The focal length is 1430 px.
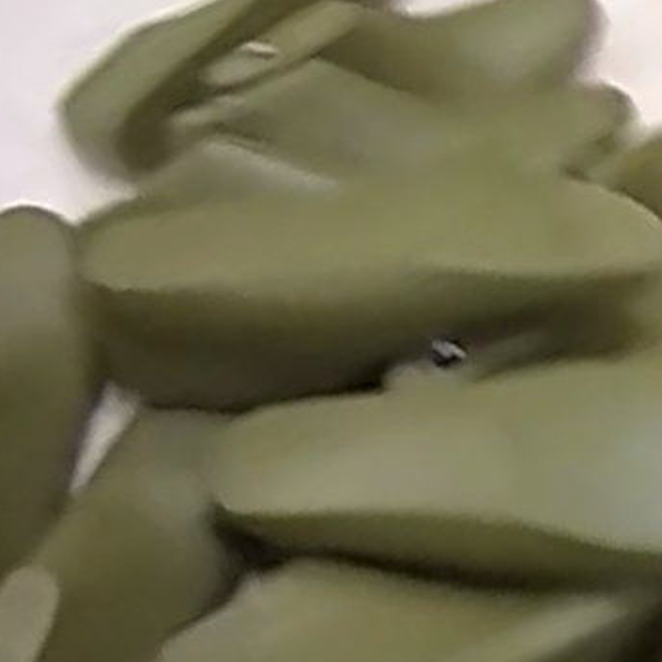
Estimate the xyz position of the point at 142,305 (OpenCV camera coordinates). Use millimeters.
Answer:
(-82, -11, 623)

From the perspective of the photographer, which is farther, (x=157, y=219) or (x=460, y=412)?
(x=157, y=219)

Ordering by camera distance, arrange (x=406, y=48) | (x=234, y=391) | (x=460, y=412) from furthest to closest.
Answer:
(x=406, y=48)
(x=234, y=391)
(x=460, y=412)

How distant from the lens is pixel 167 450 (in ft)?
2.161

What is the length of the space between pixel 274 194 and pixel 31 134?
228 mm

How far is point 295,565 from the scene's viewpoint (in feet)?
2.000

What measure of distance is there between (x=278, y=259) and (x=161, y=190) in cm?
9.7

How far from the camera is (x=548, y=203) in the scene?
2.106 feet

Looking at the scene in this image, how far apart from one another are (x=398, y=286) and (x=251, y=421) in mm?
88

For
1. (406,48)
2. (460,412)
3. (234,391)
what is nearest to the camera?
(460,412)

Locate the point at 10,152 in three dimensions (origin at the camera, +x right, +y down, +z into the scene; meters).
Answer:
(-0.182, -0.102, 0.811)

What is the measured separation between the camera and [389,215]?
0.636 m

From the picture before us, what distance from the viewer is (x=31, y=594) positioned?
0.552 m

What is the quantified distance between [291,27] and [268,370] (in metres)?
0.230

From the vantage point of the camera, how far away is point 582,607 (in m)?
0.557

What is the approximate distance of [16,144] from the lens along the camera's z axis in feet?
2.669

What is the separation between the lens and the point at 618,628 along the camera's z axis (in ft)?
1.817

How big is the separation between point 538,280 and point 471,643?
156 mm

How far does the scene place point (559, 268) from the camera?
0.610m

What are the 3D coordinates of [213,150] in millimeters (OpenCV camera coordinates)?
(-57, -88, 691)

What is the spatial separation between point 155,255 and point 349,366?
3.88 inches

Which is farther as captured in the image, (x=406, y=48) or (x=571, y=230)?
(x=406, y=48)
